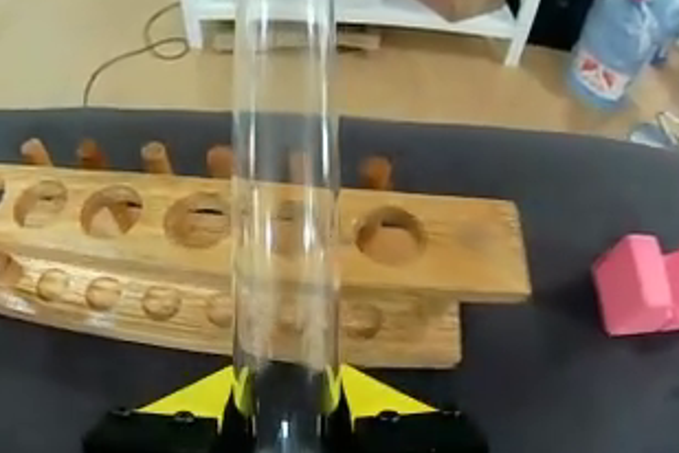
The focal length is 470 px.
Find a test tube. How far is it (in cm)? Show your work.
Pixel: (282, 64)
Opposite edges: (234, 314), (337, 314)
Size in the image = 337 - 234 = 103 px
Actual size ≈ 2.2 cm
Depth = focal length × actual size / size in the image = 470 × 2.2 / 103 = 10.0 cm
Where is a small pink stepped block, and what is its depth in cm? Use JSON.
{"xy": [649, 289], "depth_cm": 17.6}
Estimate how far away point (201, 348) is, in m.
0.199
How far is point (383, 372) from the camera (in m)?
0.197
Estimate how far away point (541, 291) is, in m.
0.219
